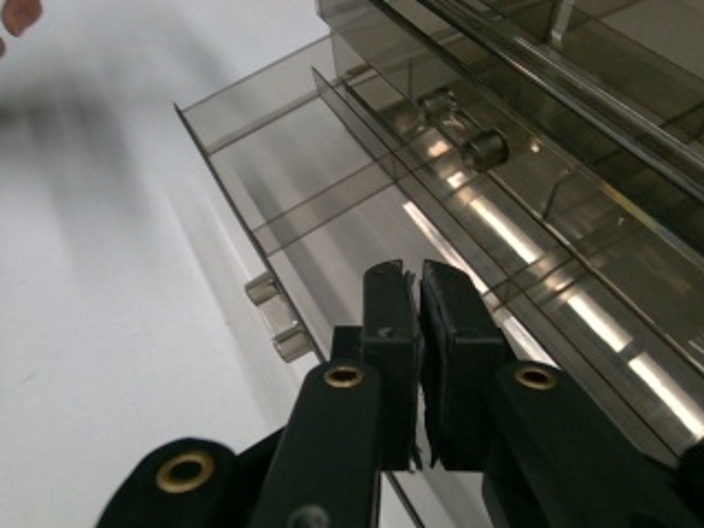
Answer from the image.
The real-world distance between point 229,185 and point 194,375 is approximately 4.3 inches.
In terms of distance to the camera, between point 300,273 and point 229,185 the larger belongs to point 229,185.
The distance from the camera to point 496,408 is 2.7 inches.
In terms of distance to the camera, between point 137,271 and point 126,93 the larger belongs to point 126,93.
The camera is separated from point 595,126 by 4.5 inches.
Along the camera's viewing axis, point 194,375 is 8.0 inches out.
